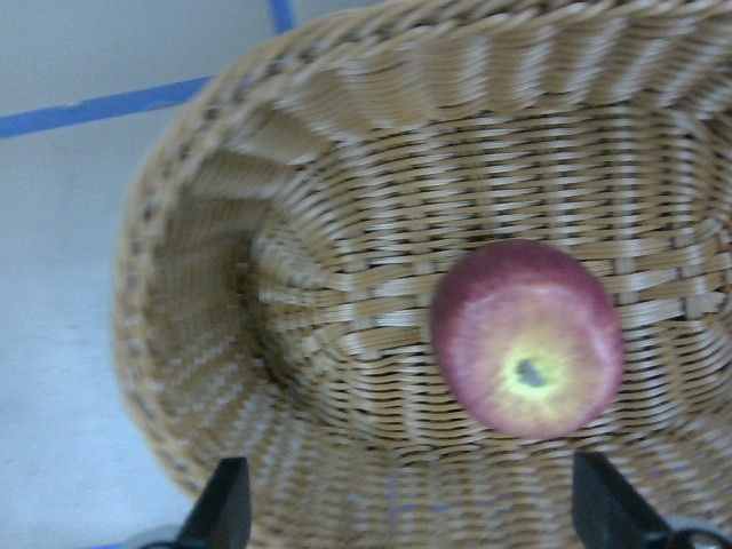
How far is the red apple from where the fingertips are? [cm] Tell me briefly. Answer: Estimated at 6.6 centimeters.
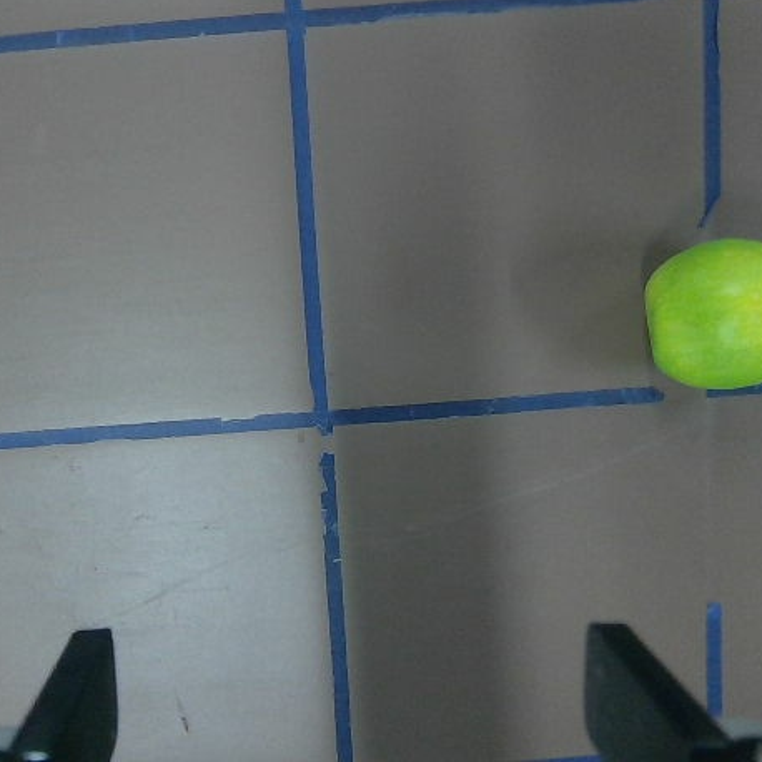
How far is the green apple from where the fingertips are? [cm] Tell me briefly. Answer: Estimated at 33.9 centimeters.
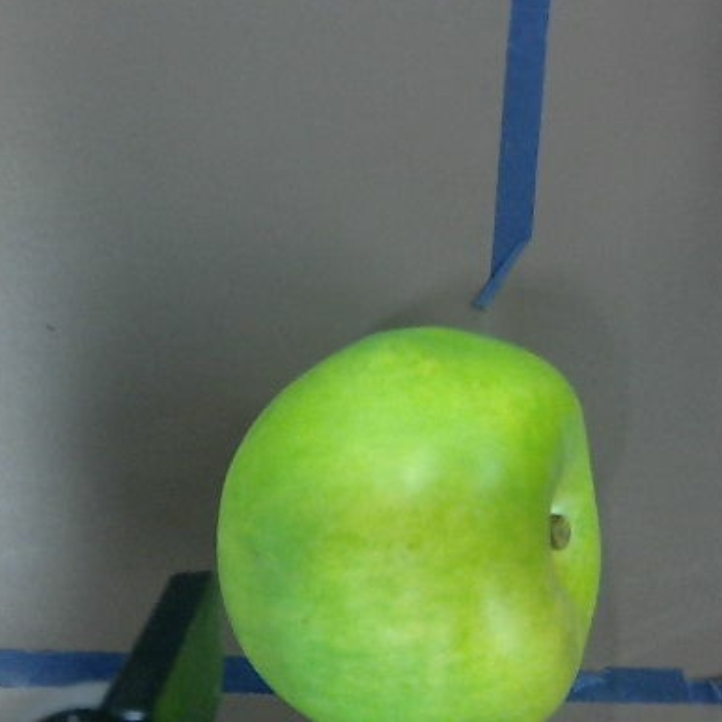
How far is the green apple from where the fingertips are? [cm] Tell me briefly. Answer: Estimated at 1.8 centimeters.
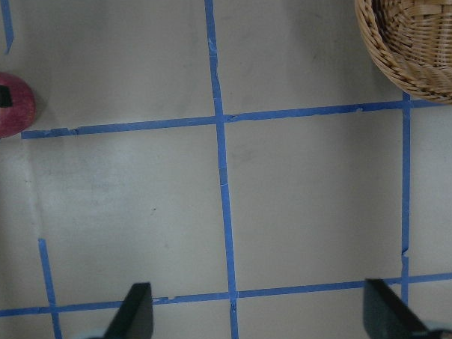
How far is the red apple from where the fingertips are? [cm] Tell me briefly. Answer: Estimated at 35.2 centimeters.
